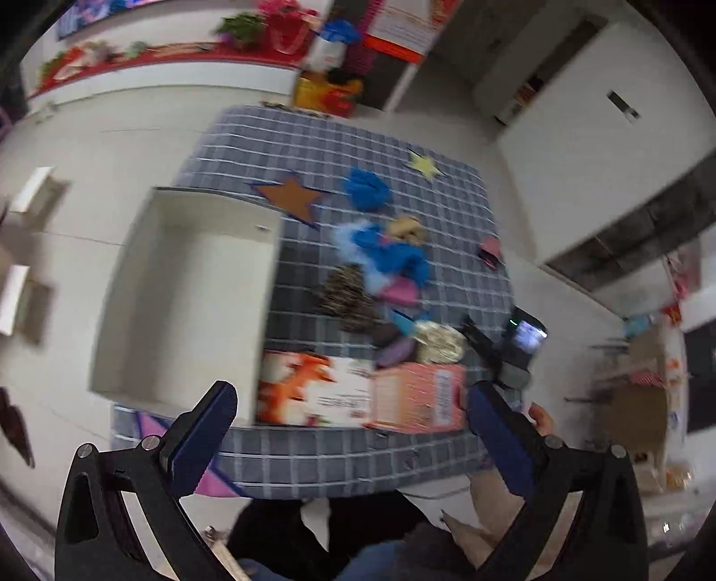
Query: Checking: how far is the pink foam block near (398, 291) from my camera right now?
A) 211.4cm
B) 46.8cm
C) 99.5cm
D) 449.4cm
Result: B
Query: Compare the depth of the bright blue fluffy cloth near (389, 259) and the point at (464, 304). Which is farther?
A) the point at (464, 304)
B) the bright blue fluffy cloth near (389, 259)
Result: A
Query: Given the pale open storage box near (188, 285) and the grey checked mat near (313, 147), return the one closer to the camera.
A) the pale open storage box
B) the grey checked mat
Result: A
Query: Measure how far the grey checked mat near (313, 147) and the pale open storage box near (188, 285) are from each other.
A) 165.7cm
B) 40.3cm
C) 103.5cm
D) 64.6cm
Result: B
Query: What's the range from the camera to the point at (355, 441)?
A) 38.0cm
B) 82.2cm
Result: A
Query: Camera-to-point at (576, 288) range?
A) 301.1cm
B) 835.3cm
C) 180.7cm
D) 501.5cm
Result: C
